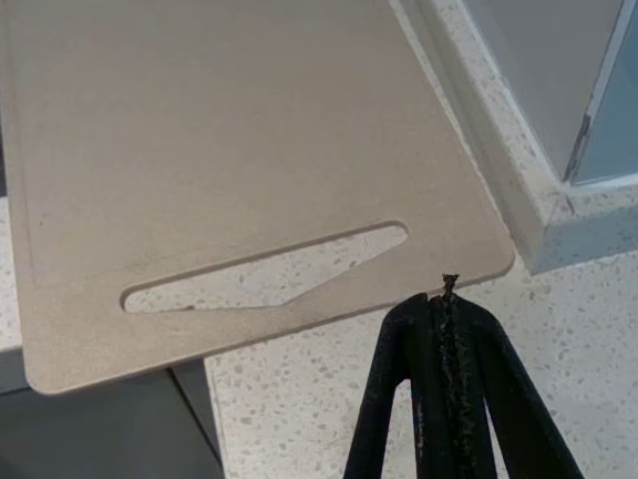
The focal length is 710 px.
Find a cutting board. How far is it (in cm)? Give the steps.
Position in the image: (212, 142)
Edges: (7, 170), (457, 123)
Apparent size = √((457 − 7)² + (170 − 123)²) = 452 px
Real size ≈ 25.5 cm
Depth = focal length × real size ÷ apparent size = 710 × 25.5 ÷ 452 = 40.1 cm
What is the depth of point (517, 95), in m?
0.347
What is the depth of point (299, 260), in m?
0.369
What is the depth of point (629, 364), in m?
0.340
